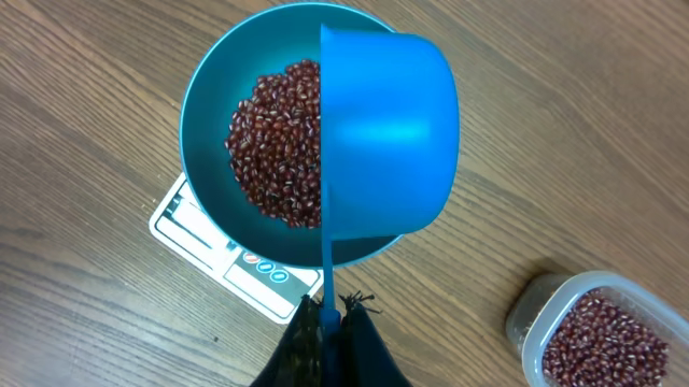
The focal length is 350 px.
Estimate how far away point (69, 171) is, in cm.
30.6
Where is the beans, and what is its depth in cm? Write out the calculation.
Position in the image: (273, 145)
Edges: (272, 75), (272, 217)
Apparent size = 217 - 75 = 142 px
True size: about 10.9 cm
Distance from the camera = focal length * true size / apparent size = 350 * 10.9 / 142 = 26.9 cm
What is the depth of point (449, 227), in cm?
33.5
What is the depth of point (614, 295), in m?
0.292
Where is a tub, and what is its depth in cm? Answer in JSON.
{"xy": [588, 329], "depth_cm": 32.0}
